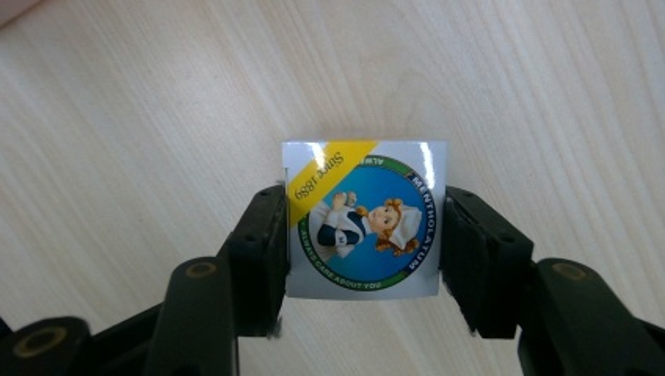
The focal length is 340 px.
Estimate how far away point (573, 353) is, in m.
0.050
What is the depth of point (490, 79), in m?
0.166
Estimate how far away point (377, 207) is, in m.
0.095
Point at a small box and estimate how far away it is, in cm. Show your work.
Position in the image: (366, 184)
Endpoints: (364, 140), (364, 298)
Span in the image = 298 - 140 = 158 px
Actual span ~ 4.6 cm
Depth = focal length * actual span / span in the image = 340 * 4.6 / 158 = 9.9 cm
